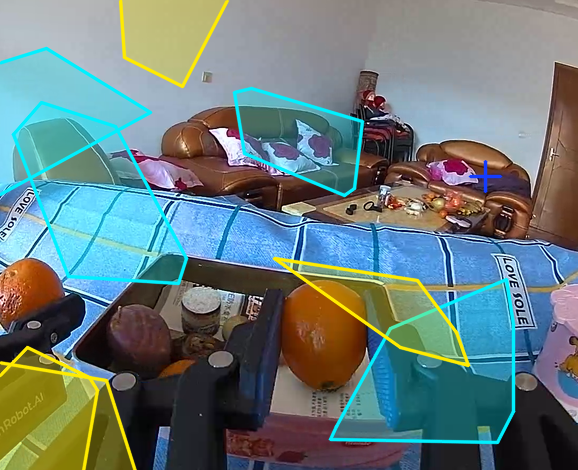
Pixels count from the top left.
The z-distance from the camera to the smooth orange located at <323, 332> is ten centimetres.
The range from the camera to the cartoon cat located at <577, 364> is fifteen centimetres.
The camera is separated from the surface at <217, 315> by twenty-five centimetres.
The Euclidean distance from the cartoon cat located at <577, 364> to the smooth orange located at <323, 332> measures twenty centimetres.
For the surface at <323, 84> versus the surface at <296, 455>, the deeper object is the surface at <323, 84>.
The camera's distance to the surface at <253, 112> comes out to two hundred eighty centimetres.
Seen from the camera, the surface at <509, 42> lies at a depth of two hundred eighty-three centimetres.
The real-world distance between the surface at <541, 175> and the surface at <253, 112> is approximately three hundred forty-five centimetres.
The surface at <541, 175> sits three hundred seven centimetres from the camera.
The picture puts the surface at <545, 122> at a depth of two hundred eighty-six centimetres.
